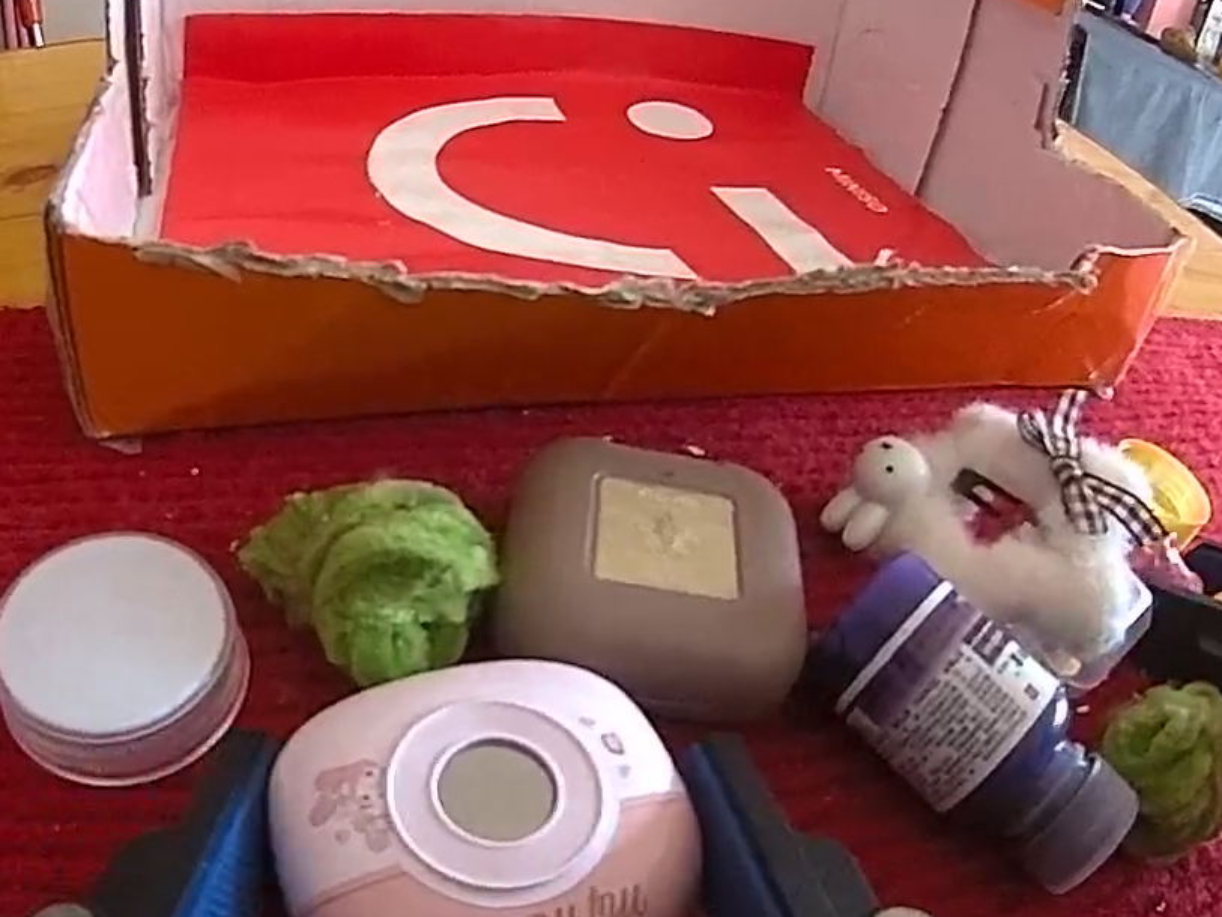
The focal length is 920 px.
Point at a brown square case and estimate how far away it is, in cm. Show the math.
Pixel: (656, 576)
Endpoints: (500, 552), (804, 610)
Size in pixels = √((804 - 500)² + (610 - 552)²) = 309 px
True size ≈ 4.7 cm
Depth = focal length × true size / size in pixels = 920 × 4.7 / 309 = 14.0 cm
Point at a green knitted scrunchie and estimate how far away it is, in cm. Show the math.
Pixel: (370, 576)
Endpoints: (310, 636), (456, 495)
Size in pixels = √((456 - 310)² + (636 - 495)²) = 203 px
True size ≈ 2.9 cm
Depth = focal length × true size / size in pixels = 920 × 2.9 / 203 = 13.1 cm
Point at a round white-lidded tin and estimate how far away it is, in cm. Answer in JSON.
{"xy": [117, 659], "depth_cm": 12.1}
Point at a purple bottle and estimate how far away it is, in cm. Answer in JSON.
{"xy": [971, 711], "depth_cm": 11.5}
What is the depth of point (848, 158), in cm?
31.3
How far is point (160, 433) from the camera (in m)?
0.169
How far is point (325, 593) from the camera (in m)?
0.124
